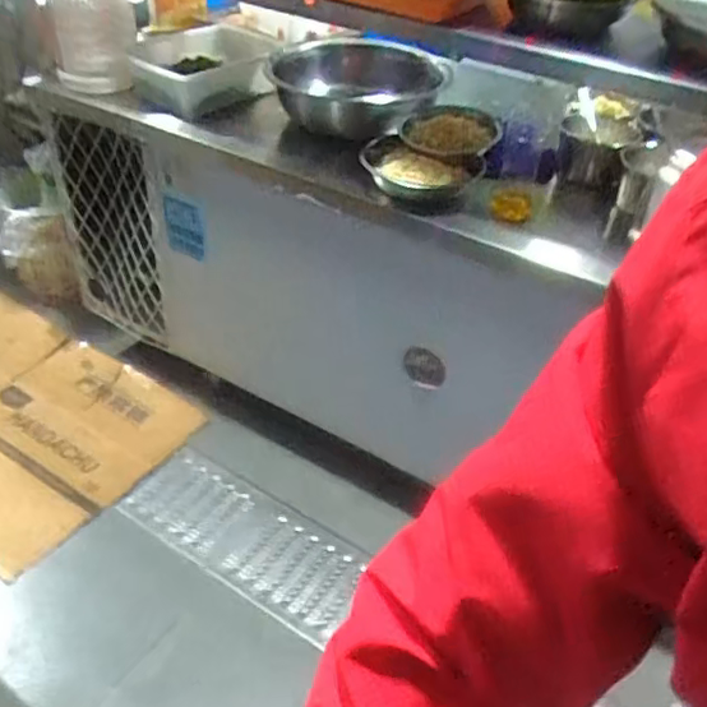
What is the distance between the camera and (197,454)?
1.926 metres

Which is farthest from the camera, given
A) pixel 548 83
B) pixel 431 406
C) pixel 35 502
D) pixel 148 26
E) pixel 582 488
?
pixel 148 26

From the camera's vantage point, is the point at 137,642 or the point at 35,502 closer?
the point at 137,642

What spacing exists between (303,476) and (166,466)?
358 mm

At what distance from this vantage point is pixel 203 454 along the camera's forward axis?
1926 mm

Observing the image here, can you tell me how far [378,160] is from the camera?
1.303m

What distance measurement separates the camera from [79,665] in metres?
1.415

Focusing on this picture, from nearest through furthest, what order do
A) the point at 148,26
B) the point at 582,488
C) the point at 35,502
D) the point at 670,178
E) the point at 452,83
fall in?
the point at 582,488
the point at 670,178
the point at 452,83
the point at 35,502
the point at 148,26

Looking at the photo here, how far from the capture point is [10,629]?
57.18 inches

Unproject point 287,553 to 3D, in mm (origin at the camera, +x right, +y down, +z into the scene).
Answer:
(-155, 472, 1714)

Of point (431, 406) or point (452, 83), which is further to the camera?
point (431, 406)

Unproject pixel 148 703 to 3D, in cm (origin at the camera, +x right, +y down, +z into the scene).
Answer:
(-38.4, 65.6, 135.9)

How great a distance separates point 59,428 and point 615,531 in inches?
75.57

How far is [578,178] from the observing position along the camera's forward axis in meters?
1.350

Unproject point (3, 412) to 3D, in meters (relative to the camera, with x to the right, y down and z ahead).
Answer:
(-0.946, 0.160, 1.960)

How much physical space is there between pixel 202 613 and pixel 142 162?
102.6 cm

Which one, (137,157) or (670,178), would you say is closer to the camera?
(670,178)

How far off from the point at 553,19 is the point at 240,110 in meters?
0.783

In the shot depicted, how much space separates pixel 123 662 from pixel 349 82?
134.8 centimetres

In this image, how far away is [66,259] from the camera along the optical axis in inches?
85.84

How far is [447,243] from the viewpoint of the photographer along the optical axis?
1.290 meters

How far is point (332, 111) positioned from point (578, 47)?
56.6cm

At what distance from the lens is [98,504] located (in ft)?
6.047
